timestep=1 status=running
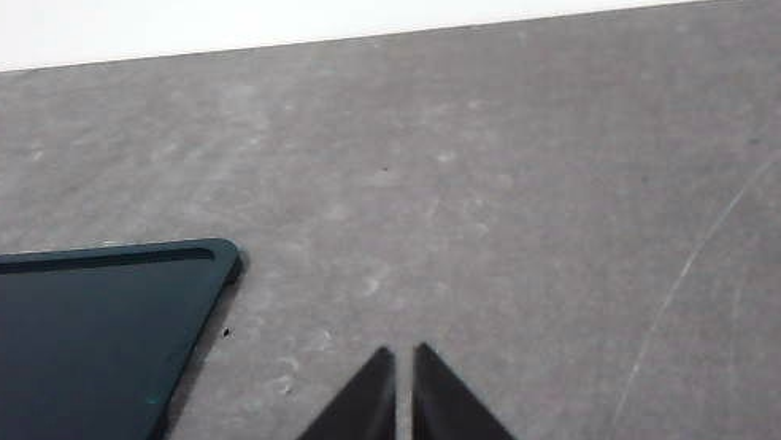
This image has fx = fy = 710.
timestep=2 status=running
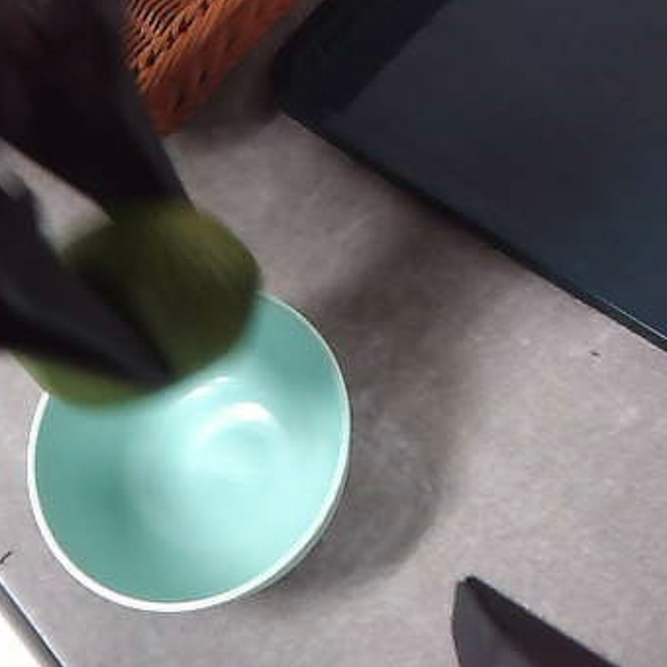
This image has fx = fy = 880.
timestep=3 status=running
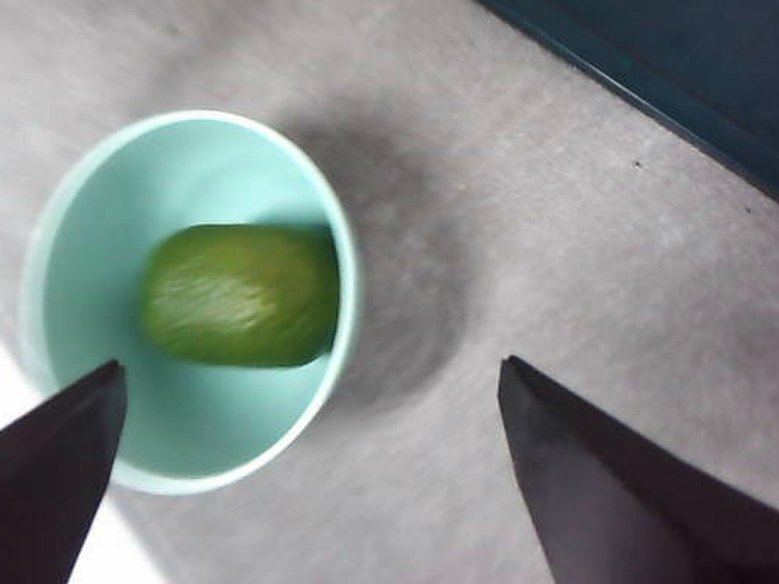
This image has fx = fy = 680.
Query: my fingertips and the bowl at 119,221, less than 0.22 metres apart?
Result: yep
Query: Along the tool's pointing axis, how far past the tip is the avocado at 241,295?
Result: 0.092 metres
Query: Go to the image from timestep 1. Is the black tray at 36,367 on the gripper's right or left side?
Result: left
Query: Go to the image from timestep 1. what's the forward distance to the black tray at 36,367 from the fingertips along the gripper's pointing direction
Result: 0.180 metres
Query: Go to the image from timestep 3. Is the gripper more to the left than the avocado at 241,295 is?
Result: nope
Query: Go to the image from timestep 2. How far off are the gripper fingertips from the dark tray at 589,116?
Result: 0.307 metres
